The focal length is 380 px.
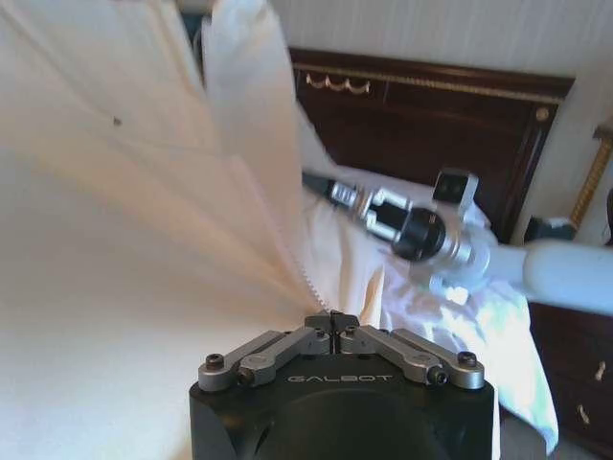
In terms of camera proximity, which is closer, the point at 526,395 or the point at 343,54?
the point at 526,395

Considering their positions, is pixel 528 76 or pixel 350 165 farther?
pixel 350 165

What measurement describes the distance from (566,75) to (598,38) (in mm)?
143

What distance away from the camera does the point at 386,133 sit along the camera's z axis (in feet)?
5.92

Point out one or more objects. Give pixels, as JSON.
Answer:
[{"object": "clothes", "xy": [145, 249]}]

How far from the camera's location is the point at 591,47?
1.41 meters

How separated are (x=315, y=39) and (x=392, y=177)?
2.659 feet

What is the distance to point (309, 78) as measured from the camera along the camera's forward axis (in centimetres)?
192.2

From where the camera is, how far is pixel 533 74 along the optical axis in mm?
1480

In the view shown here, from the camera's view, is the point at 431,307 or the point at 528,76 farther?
the point at 528,76

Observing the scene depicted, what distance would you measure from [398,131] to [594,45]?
77.6 cm

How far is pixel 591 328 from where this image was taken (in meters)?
1.16

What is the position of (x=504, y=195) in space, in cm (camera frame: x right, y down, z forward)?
(84.9, -16.9, 162.7)

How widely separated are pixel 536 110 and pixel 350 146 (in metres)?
0.82

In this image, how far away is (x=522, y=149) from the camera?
154.5 centimetres

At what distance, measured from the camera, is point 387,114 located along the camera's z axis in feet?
5.84

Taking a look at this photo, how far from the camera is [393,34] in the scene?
5.685 ft

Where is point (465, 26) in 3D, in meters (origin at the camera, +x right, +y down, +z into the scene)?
(0.669, -0.885, 1.587)
